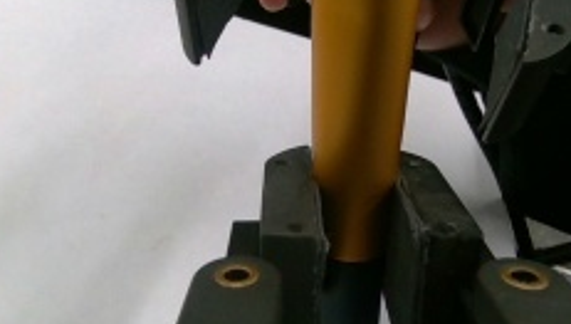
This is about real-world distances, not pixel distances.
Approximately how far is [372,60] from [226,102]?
31.9cm

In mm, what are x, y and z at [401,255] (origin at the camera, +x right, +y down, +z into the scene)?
(19, 15, 87)

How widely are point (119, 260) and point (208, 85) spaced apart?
0.188 m

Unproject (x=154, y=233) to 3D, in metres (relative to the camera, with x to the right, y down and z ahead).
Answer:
(-0.068, 0.037, 0.277)

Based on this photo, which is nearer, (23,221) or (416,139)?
(23,221)

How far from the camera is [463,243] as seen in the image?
7.7cm

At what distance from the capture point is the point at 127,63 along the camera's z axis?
41.0 cm

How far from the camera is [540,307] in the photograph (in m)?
0.066

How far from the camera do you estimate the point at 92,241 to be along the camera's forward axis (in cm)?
26.4

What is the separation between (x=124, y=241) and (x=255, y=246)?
196 mm

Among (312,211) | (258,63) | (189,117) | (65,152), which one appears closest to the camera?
(312,211)

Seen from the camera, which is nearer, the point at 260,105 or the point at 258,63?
the point at 260,105

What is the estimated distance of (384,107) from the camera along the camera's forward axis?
0.288 ft

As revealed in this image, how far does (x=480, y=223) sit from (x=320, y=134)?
28.7 centimetres

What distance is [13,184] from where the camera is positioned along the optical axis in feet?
0.926

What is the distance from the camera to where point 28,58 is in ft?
1.256

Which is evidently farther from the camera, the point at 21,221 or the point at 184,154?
the point at 184,154

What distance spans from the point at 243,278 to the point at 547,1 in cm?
7.7

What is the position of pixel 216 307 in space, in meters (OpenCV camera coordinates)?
(-0.009, 0.018, 0.066)

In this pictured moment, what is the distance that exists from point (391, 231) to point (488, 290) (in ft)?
0.089

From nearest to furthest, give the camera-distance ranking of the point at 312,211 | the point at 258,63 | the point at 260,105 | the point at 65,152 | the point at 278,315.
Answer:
1. the point at 278,315
2. the point at 312,211
3. the point at 65,152
4. the point at 260,105
5. the point at 258,63

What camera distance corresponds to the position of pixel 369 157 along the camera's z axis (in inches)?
3.58

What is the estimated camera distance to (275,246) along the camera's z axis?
0.078 m
